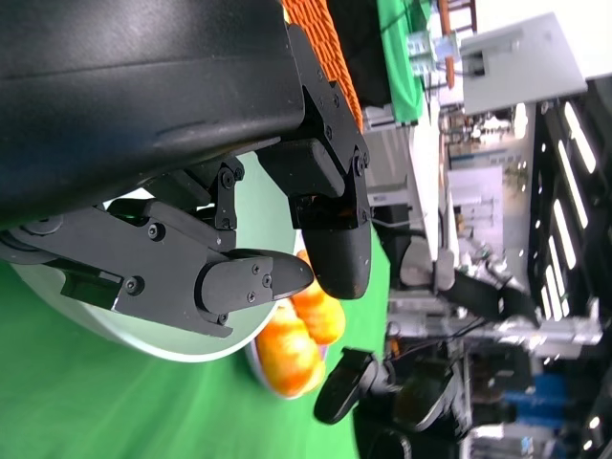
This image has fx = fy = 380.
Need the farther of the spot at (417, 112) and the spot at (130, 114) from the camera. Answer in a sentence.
Between the spot at (417, 112) and the spot at (130, 114), the more distant from the lens is the spot at (417, 112).
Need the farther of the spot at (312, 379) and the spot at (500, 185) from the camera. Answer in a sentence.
Between the spot at (312, 379) and the spot at (500, 185), the more distant from the lens is the spot at (500, 185).
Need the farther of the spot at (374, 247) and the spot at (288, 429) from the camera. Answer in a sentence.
Between the spot at (374, 247) and the spot at (288, 429), the more distant from the lens is the spot at (374, 247).
